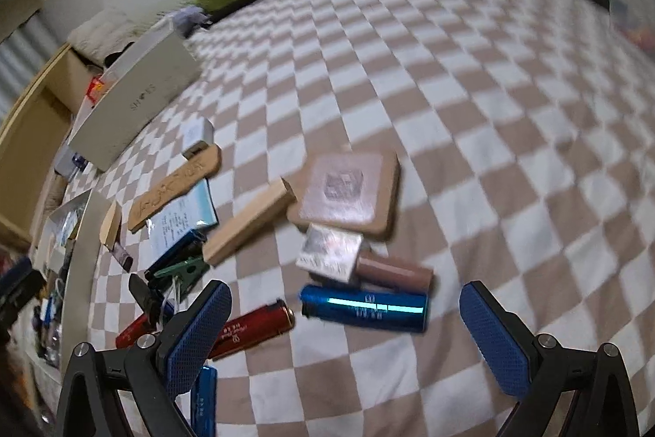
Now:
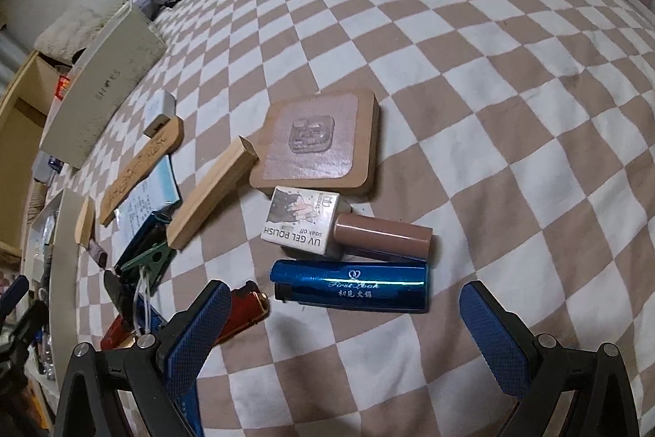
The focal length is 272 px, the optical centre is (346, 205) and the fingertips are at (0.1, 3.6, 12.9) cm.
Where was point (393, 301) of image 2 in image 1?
[398, 323]
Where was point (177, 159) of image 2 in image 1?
[214, 185]
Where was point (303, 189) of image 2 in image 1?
[334, 229]
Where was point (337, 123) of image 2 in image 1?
[364, 177]
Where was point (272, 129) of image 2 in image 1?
[309, 175]
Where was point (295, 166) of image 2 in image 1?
[327, 209]
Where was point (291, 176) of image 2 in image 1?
[324, 217]
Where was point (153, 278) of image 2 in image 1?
[184, 287]
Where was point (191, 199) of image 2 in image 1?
[231, 224]
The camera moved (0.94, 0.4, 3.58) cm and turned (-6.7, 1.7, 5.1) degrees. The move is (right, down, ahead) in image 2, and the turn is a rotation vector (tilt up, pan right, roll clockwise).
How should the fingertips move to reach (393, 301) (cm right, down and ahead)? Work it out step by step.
Same point in image 1: (398, 323)
Lens distortion: too large to triangulate
Depth by eye ≈ 11.5 cm
Right of the camera ≈ 2.1 cm
Down from the camera ≈ 4.3 cm
From the fingertips = (right, down, depth) - fingertips = (2.1, 4.3, 11.5) - (0.1, 3.6, 12.9) = (2.0, 0.7, -1.4) cm
If I closed now, would that point be between the fingertips? yes
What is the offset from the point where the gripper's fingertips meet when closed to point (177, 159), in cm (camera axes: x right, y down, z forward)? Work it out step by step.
Same point in image 1: (214, 185)
Lens distortion: too large to triangulate
Depth by eye ≈ 20.8 cm
Right of the camera ≈ -15.3 cm
Down from the camera ≈ -4.1 cm
From the fingertips = (right, down, depth) - fingertips = (-15.3, -4.1, 20.8) - (0.1, 3.6, 12.9) = (-15.4, -7.7, 7.9) cm
If I closed now, would that point be between the fingertips? no
